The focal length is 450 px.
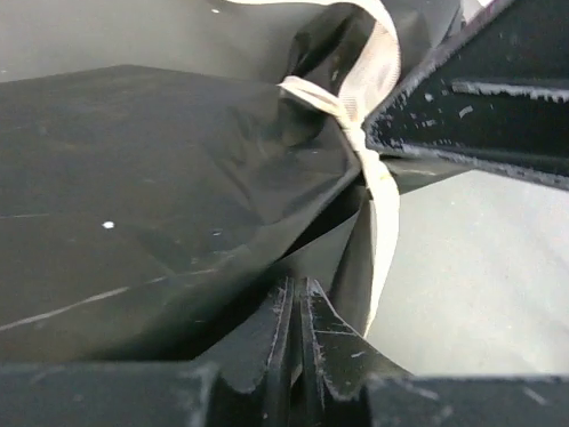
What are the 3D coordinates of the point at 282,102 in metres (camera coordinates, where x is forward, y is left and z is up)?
(0.192, 0.001, 0.047)

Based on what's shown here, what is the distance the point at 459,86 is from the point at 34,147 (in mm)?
151

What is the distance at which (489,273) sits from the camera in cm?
30.9

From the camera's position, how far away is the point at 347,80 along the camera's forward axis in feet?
0.627

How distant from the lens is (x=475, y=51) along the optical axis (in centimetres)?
13.0

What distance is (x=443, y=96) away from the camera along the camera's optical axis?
0.139m

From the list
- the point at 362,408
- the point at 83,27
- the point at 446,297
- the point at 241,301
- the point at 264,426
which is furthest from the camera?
the point at 446,297

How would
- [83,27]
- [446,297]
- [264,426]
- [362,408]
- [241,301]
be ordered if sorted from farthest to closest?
[446,297]
[83,27]
[241,301]
[264,426]
[362,408]

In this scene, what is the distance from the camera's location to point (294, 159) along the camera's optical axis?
179 millimetres

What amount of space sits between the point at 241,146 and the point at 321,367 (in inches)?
4.77

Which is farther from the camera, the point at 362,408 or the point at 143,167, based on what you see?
the point at 143,167

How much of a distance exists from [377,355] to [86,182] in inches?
5.08

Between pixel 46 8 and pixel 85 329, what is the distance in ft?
0.414

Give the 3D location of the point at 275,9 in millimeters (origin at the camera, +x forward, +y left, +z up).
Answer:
(235, 4, 105)

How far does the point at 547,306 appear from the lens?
1.126 feet

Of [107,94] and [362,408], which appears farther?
[107,94]

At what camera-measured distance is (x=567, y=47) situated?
0.116 m

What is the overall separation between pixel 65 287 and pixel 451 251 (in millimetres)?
232

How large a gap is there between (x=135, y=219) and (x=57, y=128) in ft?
0.167

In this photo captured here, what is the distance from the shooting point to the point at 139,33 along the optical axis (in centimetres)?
19.6

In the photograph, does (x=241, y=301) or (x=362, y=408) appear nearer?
(x=362, y=408)

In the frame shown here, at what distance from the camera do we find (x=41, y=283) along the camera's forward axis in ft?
0.477

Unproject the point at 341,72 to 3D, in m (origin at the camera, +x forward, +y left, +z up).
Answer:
(0.194, -0.024, 0.061)
